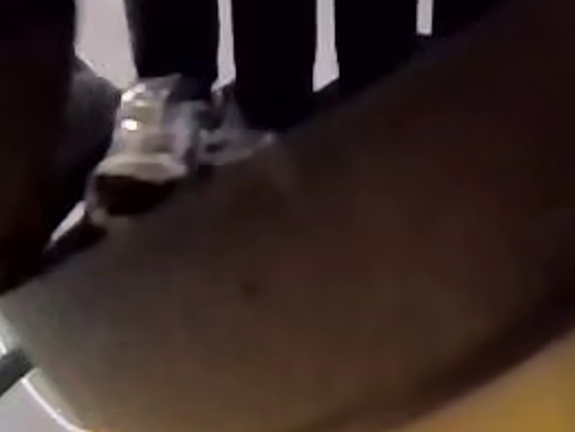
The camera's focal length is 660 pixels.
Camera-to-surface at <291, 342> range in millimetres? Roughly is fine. Roughly 80 millimeters.
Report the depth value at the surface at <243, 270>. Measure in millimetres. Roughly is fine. Roughly 75 millimeters.
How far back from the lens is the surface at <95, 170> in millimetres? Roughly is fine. Roughly 77 millimeters.
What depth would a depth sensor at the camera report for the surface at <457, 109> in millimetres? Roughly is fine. Roughly 70 millimeters.
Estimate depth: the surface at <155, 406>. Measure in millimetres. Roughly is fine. Roughly 87 millimeters.
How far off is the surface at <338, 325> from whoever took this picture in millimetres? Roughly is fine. Roughly 79 millimeters.
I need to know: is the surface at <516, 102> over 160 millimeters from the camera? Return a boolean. False
